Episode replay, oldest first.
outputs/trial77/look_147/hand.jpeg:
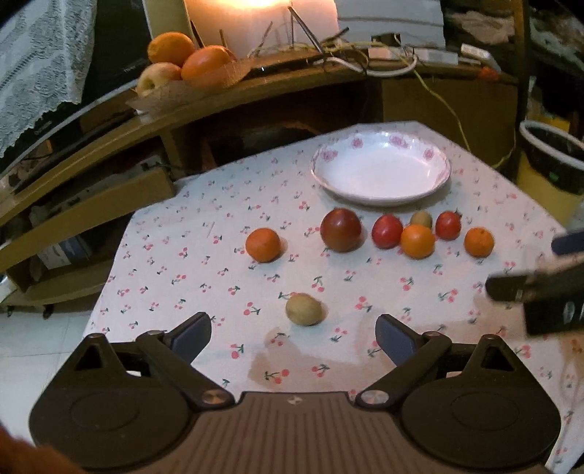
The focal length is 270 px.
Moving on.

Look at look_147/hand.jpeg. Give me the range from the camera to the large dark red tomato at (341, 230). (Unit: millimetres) Approximately 250 mm
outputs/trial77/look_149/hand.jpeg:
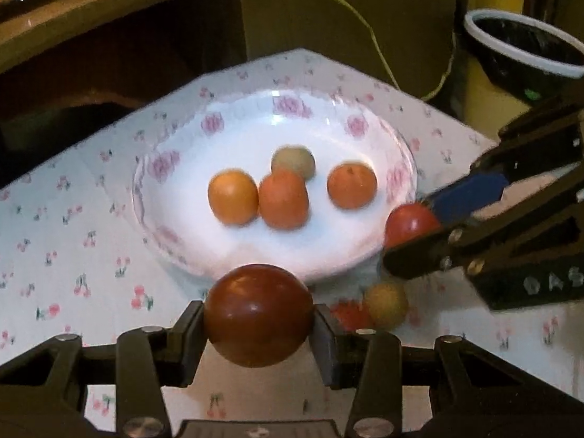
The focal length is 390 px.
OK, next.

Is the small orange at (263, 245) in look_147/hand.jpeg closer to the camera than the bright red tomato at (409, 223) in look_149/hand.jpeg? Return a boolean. False
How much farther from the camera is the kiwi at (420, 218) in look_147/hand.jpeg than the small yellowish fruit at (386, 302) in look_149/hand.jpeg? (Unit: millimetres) 63 mm
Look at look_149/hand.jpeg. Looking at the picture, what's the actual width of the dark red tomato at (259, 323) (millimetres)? Approximately 39 mm
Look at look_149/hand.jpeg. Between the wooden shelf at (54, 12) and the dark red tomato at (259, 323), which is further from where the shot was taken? The wooden shelf
